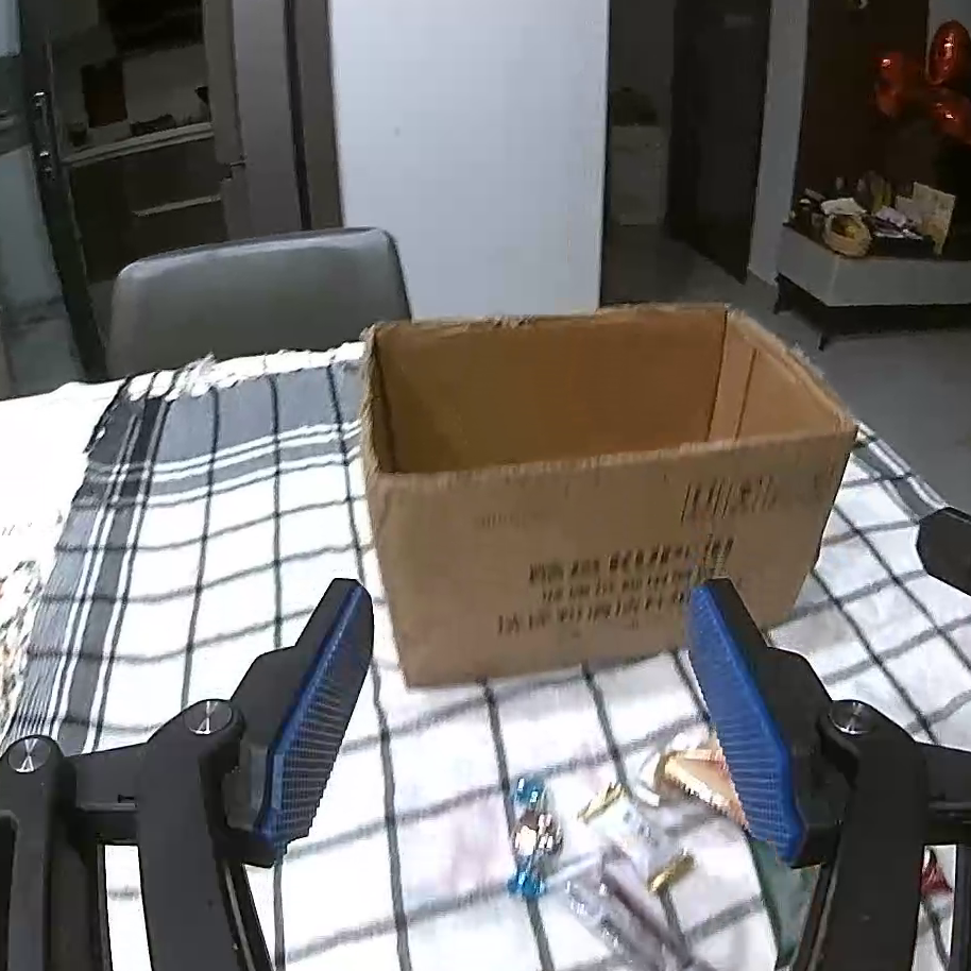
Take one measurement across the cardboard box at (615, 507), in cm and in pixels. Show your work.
Actual size ≈ 20.1 cm
Edge pixels: (595, 313), (632, 657)
Size in pixels = sqrt((632 - 595)^2 + (657 - 313)^2) = 346 px
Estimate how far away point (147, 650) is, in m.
0.343
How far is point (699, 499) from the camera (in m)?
0.285
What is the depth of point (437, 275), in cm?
145.9
